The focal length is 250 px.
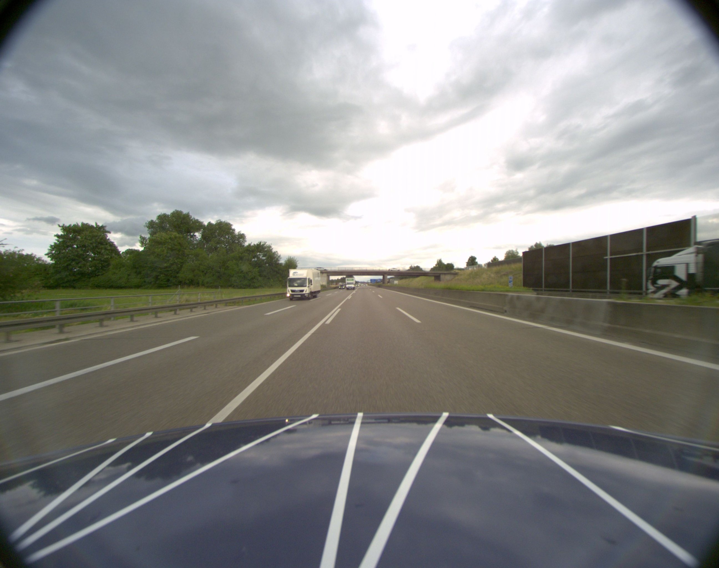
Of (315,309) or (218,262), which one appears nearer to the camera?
(315,309)

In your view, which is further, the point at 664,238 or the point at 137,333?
the point at 664,238

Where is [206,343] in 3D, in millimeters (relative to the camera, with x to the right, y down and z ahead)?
(-4723, 1724, 7709)

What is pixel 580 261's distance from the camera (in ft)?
104

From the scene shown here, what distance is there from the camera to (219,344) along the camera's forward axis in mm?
7436

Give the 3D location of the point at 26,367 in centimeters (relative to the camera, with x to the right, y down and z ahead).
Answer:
(-763, 184, 575)

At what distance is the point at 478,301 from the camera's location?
1415 centimetres

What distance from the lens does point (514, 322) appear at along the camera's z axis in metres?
9.81

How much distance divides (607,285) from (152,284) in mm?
93461

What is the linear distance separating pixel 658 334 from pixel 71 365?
43.3 ft

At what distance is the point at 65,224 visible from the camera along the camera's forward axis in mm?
65892

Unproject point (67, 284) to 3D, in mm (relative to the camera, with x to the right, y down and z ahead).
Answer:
(-75708, -611, 65177)

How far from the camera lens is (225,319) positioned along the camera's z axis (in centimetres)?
1304

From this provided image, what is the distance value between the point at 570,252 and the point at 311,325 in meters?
37.9

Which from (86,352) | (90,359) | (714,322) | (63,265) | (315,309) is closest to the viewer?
(714,322)

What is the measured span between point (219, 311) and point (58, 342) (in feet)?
28.1

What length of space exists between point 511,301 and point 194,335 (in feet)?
41.8

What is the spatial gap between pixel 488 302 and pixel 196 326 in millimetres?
13946

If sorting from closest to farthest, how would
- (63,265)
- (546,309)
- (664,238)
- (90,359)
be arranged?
(90,359) < (546,309) < (664,238) < (63,265)

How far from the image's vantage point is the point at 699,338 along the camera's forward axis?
15.9ft

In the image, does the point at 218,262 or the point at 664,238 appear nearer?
the point at 664,238

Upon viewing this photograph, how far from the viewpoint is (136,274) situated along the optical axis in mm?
68768

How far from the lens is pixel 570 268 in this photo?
1311 inches
